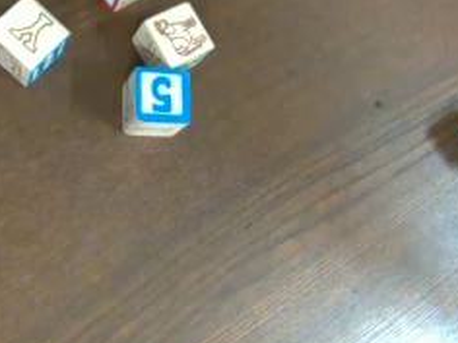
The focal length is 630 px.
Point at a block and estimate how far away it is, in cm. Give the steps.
Pixel: (26, 37)
Edge pixels: (1, 65), (52, 14)
Size in pixels = sqrt((52 - 1)^2 + (65 - 14)^2) = 72 px
Physical size: about 3.8 cm
Depth = focal length * physical size / size in pixels = 630 * 3.8 / 72 = 33.2 cm
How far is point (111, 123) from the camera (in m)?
0.351
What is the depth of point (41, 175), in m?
0.332
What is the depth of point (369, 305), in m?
0.365
